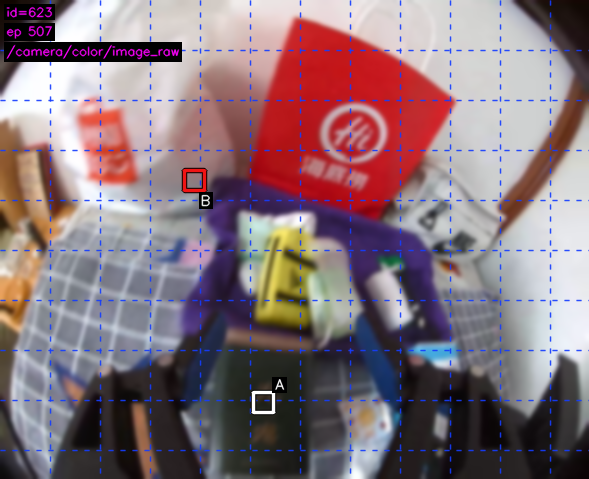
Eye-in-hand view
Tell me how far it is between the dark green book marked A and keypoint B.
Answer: 23.7 cm
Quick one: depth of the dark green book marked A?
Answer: 14.1 cm
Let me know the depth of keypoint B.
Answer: 23.8 cm
